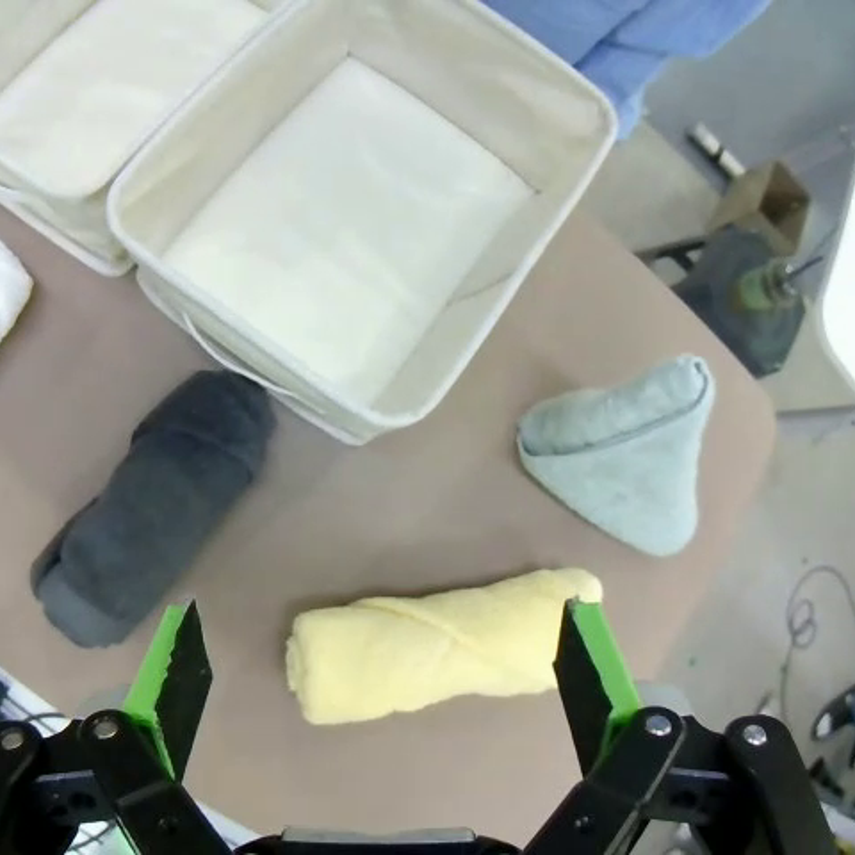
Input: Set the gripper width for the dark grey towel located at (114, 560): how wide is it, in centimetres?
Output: 7 centimetres
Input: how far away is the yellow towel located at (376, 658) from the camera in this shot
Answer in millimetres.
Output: 404 millimetres
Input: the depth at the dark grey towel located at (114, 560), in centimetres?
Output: 37 centimetres
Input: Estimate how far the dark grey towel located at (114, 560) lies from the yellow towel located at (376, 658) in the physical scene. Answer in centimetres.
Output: 18 centimetres
